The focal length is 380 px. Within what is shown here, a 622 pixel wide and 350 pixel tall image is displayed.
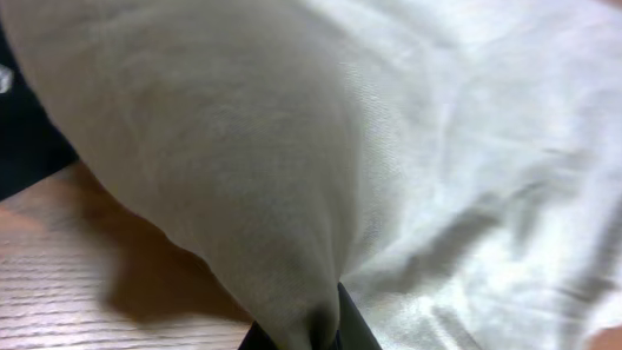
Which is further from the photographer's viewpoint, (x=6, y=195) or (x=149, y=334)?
(x=149, y=334)

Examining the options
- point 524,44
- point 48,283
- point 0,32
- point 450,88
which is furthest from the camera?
point 524,44

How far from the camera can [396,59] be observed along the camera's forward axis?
0.220m

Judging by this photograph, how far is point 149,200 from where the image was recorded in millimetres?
168

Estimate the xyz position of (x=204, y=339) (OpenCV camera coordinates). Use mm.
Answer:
(-52, 80, 188)

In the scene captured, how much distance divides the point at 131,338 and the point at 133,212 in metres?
0.057

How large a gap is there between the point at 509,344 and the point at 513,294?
3.4 cm

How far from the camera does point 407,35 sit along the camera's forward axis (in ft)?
0.730

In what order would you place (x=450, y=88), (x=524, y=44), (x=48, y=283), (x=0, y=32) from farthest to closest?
(x=524, y=44) > (x=450, y=88) > (x=48, y=283) > (x=0, y=32)

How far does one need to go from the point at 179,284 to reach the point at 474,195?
18.7 cm

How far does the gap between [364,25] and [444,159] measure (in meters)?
0.097

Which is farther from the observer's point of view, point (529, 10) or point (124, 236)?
point (529, 10)

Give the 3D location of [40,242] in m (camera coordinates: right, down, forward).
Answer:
(-0.111, 0.028, 0.156)

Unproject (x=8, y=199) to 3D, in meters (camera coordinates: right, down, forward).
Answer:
(-0.120, 0.010, 0.150)

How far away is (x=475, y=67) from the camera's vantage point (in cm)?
24.8

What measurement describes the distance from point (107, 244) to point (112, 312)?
0.031 m

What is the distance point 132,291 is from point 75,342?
0.029m

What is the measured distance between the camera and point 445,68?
238 millimetres

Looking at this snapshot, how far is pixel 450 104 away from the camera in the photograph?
0.791ft

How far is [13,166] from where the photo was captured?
0.141 metres

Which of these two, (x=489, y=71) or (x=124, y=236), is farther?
(x=489, y=71)

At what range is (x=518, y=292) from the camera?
0.860 ft

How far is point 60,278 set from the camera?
0.523 ft
